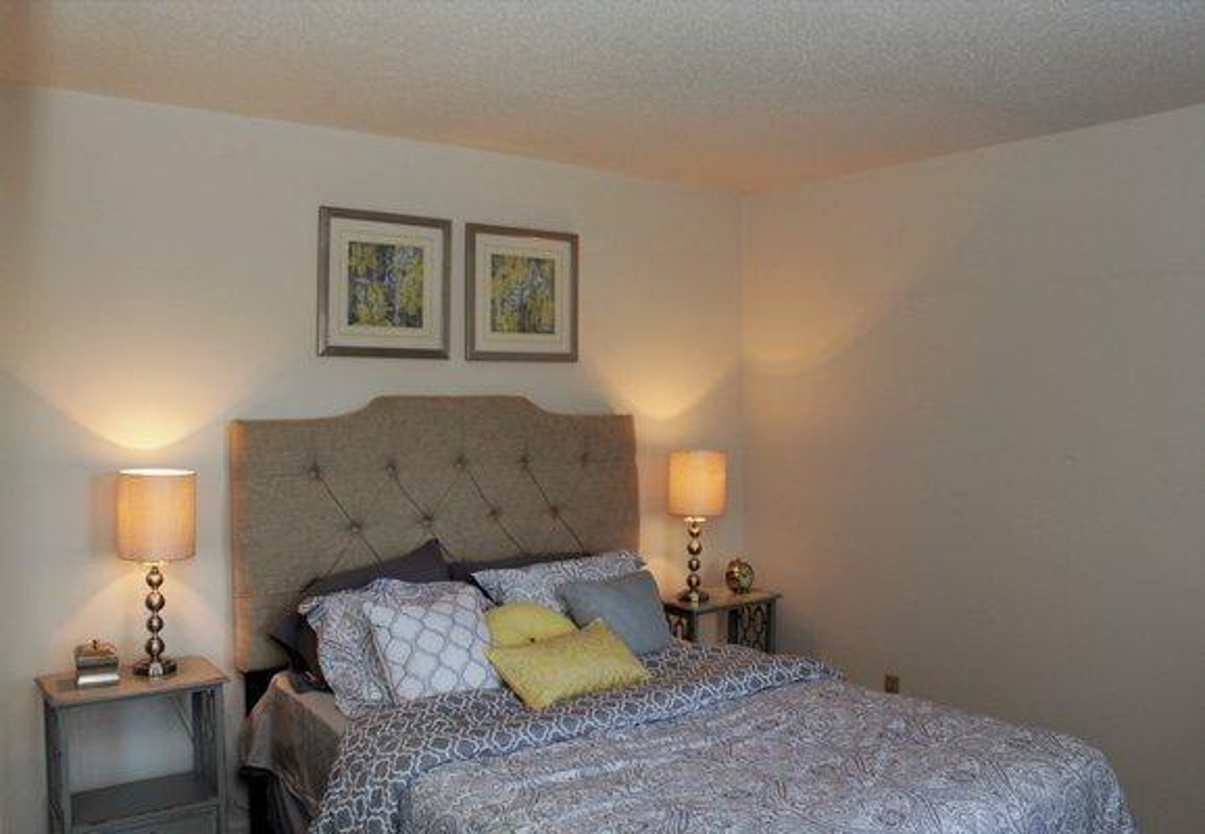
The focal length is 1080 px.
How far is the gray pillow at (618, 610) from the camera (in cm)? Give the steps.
Endpoints: (566, 612), (665, 613)
Physical size: about 32.6 cm
Size in pixels = sqrt((665 - 566)^2 + (613 - 612)^2) = 99 px
Depth = focal length * physical size / size in pixels = 1080 * 32.6 / 99 = 355.6 cm
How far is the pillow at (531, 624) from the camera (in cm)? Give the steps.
Endpoints: (489, 640), (572, 622)
Physical size: about 26.2 cm
Size in pixels = sqrt((572 - 489)^2 + (640 - 622)^2) = 85 px
Depth = focal length * physical size / size in pixels = 1080 * 26.2 / 85 = 332.9 cm
